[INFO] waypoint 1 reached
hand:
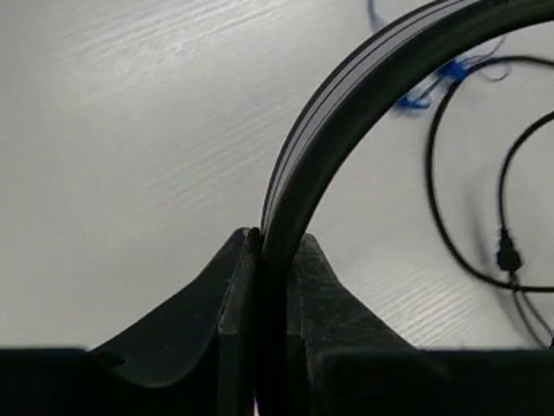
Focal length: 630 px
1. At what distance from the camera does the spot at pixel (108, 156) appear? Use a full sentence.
The distance from the camera to the spot at pixel (108, 156) comes out to 0.346 metres.
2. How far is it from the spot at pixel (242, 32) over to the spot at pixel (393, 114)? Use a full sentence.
The 3D distance between the spot at pixel (242, 32) and the spot at pixel (393, 114) comes to 0.108 metres.
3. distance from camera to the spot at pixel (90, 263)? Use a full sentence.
As far as I can tell, the spot at pixel (90, 263) is 0.341 metres from the camera.
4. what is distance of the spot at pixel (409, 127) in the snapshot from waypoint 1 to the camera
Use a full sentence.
From where the picture was taken, the spot at pixel (409, 127) in the snapshot from waypoint 1 is about 0.400 metres away.
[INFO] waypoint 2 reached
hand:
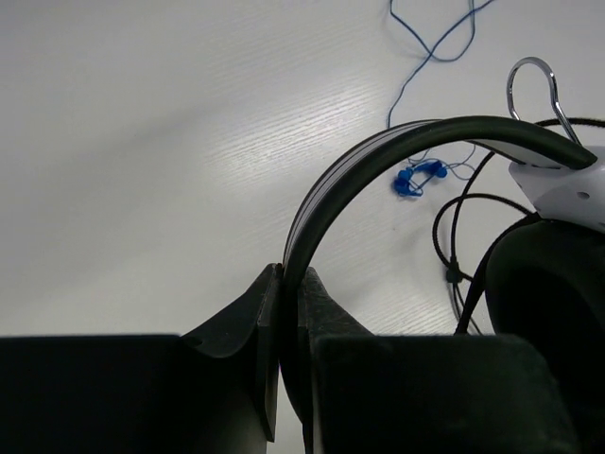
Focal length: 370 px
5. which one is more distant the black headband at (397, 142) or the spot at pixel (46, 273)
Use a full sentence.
Ranking the black headband at (397, 142) and the spot at pixel (46, 273) by depth, the farther comes out as the spot at pixel (46, 273).
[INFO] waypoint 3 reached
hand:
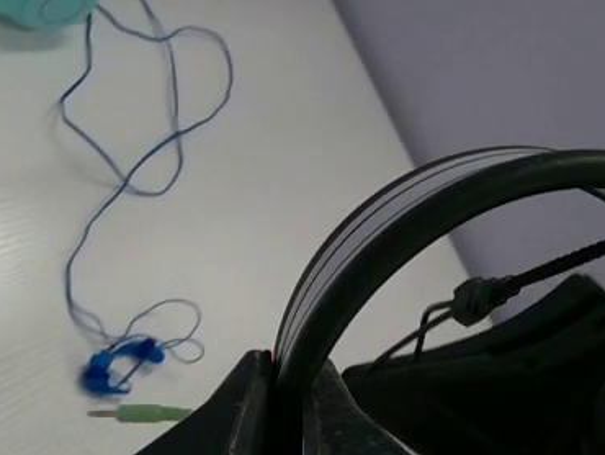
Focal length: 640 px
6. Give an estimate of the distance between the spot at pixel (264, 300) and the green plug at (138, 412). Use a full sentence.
Between the spot at pixel (264, 300) and the green plug at (138, 412), the distance is 0.159 metres.
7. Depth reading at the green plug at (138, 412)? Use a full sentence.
In this image, the depth of the green plug at (138, 412) is roughly 0.411 metres.
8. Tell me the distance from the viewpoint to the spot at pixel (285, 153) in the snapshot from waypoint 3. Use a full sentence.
The estimated depth of the spot at pixel (285, 153) in the snapshot from waypoint 3 from the camera is 0.641 metres.
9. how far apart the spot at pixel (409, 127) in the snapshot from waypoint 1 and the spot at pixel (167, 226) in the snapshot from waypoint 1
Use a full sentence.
The actual distance between the spot at pixel (409, 127) in the snapshot from waypoint 1 and the spot at pixel (167, 226) in the snapshot from waypoint 1 is close to 0.166 metres.
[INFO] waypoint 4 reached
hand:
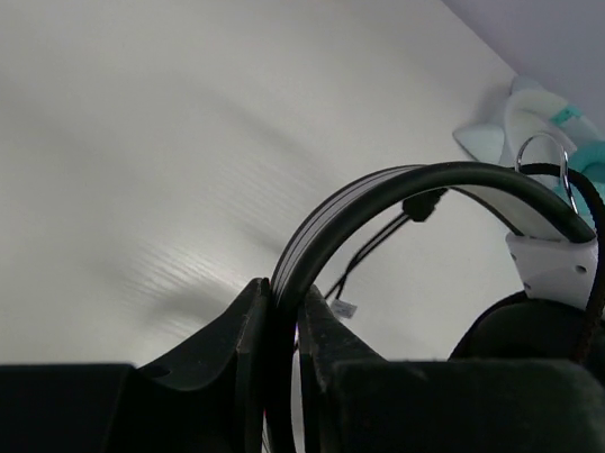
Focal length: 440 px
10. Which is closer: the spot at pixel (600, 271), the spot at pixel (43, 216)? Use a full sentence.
Of the spot at pixel (600, 271) and the spot at pixel (43, 216), the one in front from the camera's view is the spot at pixel (600, 271).
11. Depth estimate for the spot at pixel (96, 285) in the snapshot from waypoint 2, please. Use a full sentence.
The picture puts the spot at pixel (96, 285) in the snapshot from waypoint 2 at a depth of 0.318 metres.
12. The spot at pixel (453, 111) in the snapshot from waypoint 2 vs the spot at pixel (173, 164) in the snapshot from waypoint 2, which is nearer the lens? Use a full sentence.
Measured from the camera, the closer of the spot at pixel (453, 111) in the snapshot from waypoint 2 and the spot at pixel (173, 164) in the snapshot from waypoint 2 is the spot at pixel (173, 164) in the snapshot from waypoint 2.
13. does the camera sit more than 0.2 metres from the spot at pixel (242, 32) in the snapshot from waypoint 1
Yes.
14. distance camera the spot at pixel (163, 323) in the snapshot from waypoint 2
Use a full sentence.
The camera sees the spot at pixel (163, 323) in the snapshot from waypoint 2 at a depth of 0.326 metres.
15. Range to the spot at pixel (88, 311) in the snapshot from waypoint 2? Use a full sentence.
The distance between the lens and the spot at pixel (88, 311) in the snapshot from waypoint 2 is 0.315 metres.
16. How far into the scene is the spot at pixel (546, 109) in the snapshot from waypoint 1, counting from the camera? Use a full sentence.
Relative to the camera, the spot at pixel (546, 109) in the snapshot from waypoint 1 sits at a depth of 0.432 metres.
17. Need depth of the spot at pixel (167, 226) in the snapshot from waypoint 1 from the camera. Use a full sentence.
The estimated depth of the spot at pixel (167, 226) in the snapshot from waypoint 1 from the camera is 0.354 metres.
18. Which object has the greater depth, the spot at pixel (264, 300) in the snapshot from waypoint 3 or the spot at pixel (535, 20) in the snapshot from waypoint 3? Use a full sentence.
Of the two, the spot at pixel (264, 300) in the snapshot from waypoint 3 and the spot at pixel (535, 20) in the snapshot from waypoint 3, the farther is the spot at pixel (535, 20) in the snapshot from waypoint 3.
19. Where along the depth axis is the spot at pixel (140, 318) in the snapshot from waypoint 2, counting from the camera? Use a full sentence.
The depth of the spot at pixel (140, 318) in the snapshot from waypoint 2 is 0.323 metres.
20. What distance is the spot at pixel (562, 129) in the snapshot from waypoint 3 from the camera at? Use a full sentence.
Measured from the camera, the spot at pixel (562, 129) in the snapshot from waypoint 3 is 0.731 metres away.
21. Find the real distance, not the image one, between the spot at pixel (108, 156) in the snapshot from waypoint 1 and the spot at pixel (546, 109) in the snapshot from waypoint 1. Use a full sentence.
A straight line from the spot at pixel (108, 156) in the snapshot from waypoint 1 to the spot at pixel (546, 109) in the snapshot from waypoint 1 would be 0.299 metres long.
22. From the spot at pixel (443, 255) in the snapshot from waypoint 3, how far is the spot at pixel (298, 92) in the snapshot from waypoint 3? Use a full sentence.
The spot at pixel (443, 255) in the snapshot from waypoint 3 and the spot at pixel (298, 92) in the snapshot from waypoint 3 sit about 0.273 metres from each other.
